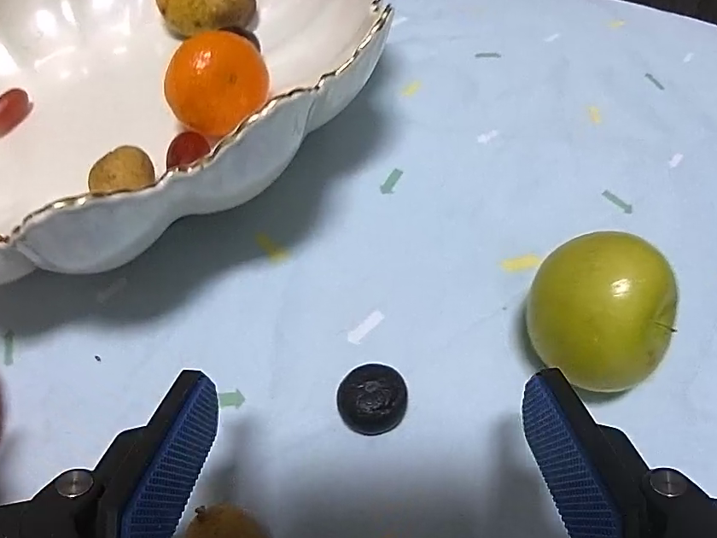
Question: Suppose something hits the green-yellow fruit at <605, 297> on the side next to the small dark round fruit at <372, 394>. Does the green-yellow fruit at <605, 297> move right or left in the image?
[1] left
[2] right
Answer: 2

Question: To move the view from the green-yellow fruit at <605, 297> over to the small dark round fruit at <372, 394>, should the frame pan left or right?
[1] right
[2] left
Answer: 2

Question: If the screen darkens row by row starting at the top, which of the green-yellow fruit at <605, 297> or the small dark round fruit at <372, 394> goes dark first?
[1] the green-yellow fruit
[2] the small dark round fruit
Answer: 1

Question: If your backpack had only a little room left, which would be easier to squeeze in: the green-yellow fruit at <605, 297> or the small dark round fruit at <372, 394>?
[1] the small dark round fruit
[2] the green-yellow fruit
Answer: 1

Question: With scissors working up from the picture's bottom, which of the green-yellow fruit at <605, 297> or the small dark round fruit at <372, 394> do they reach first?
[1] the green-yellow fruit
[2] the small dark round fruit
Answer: 2

